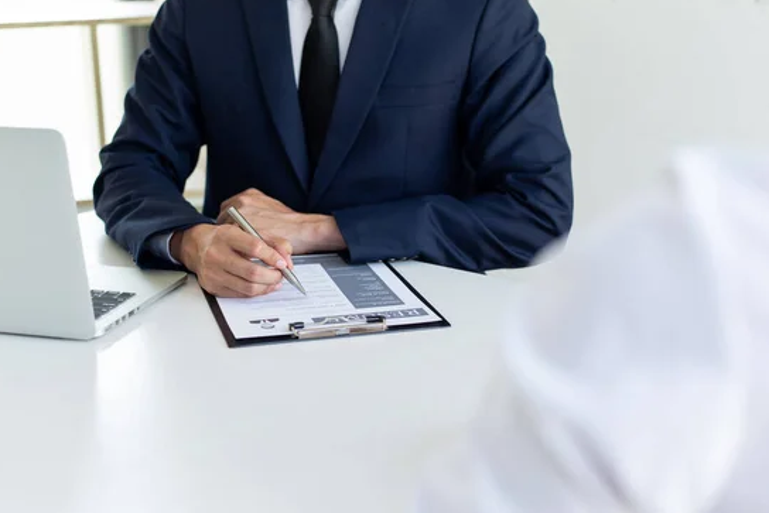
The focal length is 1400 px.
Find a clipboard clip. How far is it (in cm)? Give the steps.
Position in the image: (339, 328)
Opposite edges: (290, 332), (386, 324)
Apparent size = √((386 - 290)² + (332 - 324)²) = 96 px
True size ≈ 9.1 cm
Depth = focal length × true size / apparent size = 1400 × 9.1 / 96 = 132.7 cm
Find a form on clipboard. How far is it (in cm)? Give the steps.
Position in the image: (327, 305)
Opposite edges: (214, 314), (420, 297)
Apparent size = √((420 - 214)² + (314 - 297)²) = 207 px
True size ≈ 20.5 cm
Depth = focal length × true size / apparent size = 1400 × 20.5 / 207 = 138.6 cm
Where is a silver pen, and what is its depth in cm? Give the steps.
Position in the image: (257, 236)
Opposite edges: (229, 208), (307, 294)
Apparent size = √((307 - 229)² + (294 - 208)²) = 116 px
True size ≈ 12.4 cm
Depth = focal length × true size / apparent size = 1400 × 12.4 / 116 = 149.7 cm
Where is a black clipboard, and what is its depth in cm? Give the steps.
Position in the image: (355, 329)
Opposite edges: (222, 329), (445, 318)
Apparent size = √((445 - 222)² + (329 - 318)²) = 223 px
True size ≈ 21.3 cm
Depth = focal length × true size / apparent size = 1400 × 21.3 / 223 = 133.7 cm
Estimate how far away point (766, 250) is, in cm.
73.3
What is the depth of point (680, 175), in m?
0.743
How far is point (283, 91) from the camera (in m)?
1.691
